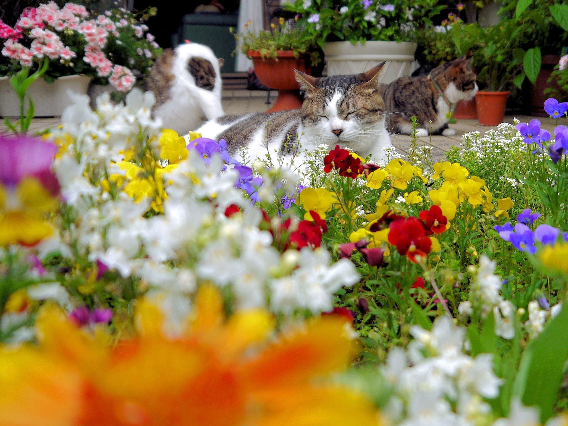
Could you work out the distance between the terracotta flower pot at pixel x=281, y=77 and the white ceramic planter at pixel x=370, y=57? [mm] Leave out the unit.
400

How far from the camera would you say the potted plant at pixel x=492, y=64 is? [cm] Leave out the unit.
262.4

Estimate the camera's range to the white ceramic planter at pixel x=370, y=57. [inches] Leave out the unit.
102.4

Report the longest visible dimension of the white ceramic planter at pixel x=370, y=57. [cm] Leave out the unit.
34.6

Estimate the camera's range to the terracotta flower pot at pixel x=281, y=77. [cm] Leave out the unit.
279.2

